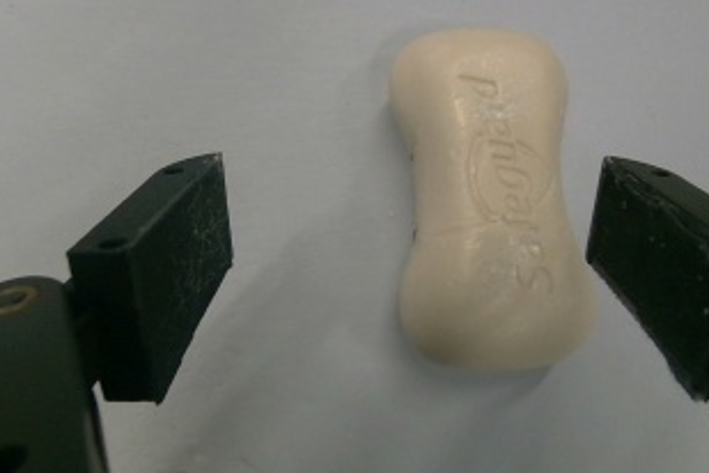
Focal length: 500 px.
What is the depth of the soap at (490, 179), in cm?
13.1
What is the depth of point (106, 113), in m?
0.151
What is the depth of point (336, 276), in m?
0.148
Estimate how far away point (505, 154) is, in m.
0.126
